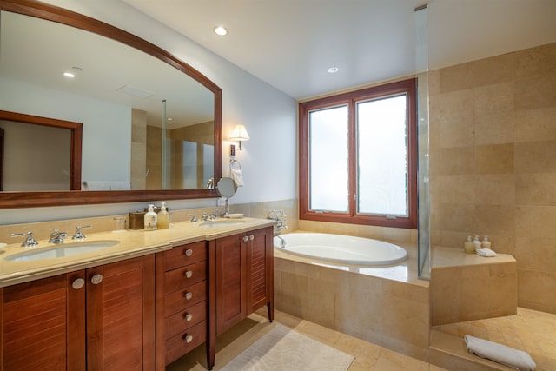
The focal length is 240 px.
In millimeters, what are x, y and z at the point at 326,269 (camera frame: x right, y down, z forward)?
(407, 711, 2055)

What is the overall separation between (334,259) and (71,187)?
6.42 ft

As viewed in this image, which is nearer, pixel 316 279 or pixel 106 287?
pixel 106 287

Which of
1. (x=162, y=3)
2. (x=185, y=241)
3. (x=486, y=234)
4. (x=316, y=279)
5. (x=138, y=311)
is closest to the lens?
(x=138, y=311)

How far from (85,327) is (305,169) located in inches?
117

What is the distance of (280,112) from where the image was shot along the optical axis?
10.6ft

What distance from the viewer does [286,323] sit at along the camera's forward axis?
2098 millimetres

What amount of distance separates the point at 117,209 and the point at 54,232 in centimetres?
37

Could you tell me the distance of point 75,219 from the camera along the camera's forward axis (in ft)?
4.74

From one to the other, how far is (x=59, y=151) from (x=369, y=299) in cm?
229

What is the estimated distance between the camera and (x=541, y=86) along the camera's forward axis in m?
2.25

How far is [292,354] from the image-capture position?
171 centimetres

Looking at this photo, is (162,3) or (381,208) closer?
(162,3)

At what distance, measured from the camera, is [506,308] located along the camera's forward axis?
2168mm

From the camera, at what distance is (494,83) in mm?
2428

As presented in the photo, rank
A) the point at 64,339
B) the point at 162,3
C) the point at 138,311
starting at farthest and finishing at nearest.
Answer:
the point at 162,3 → the point at 138,311 → the point at 64,339

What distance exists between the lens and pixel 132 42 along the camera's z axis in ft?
5.59

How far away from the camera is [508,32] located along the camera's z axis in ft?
6.68

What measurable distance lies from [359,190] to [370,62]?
1504 millimetres

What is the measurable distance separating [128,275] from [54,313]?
26 cm

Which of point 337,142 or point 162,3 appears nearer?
point 162,3

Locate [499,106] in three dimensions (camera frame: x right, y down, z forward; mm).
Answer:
(2190, -783, 2412)

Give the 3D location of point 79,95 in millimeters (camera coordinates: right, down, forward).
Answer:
(-1207, -549, 1480)
